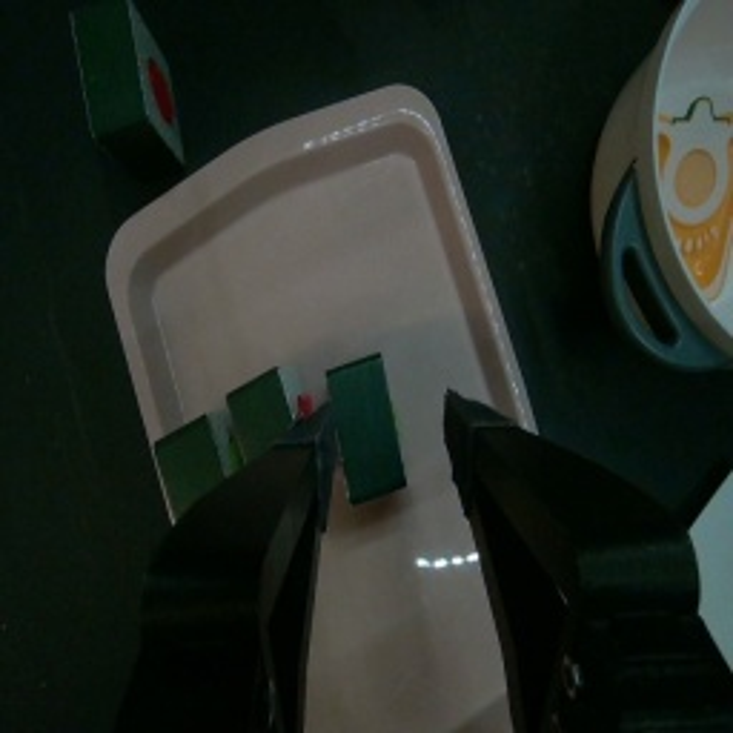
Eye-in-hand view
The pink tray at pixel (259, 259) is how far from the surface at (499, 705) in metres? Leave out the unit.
0.175

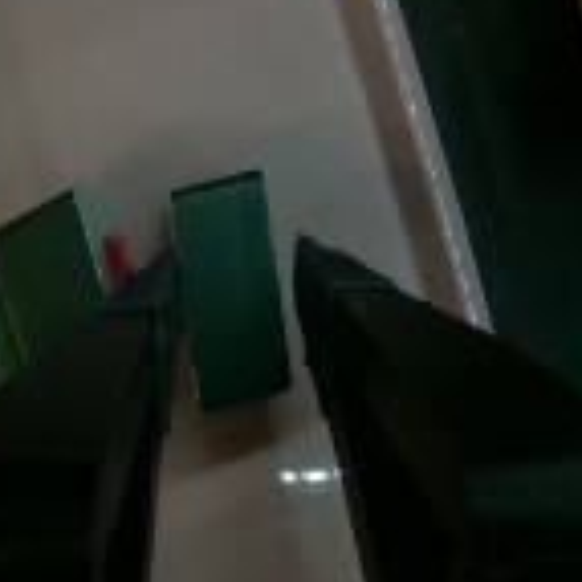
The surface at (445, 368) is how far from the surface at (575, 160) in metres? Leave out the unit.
0.115

